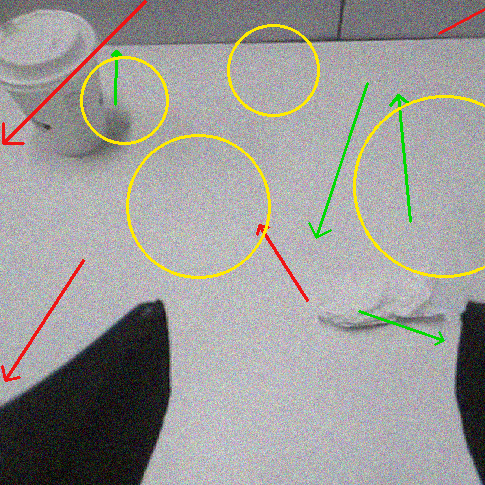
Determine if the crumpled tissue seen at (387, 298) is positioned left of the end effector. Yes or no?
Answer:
no
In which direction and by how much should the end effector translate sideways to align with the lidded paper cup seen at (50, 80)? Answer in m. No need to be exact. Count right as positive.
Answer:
-0.20
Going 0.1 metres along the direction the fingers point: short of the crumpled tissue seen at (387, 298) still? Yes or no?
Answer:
yes
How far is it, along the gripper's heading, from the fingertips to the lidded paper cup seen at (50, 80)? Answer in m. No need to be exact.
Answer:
0.35
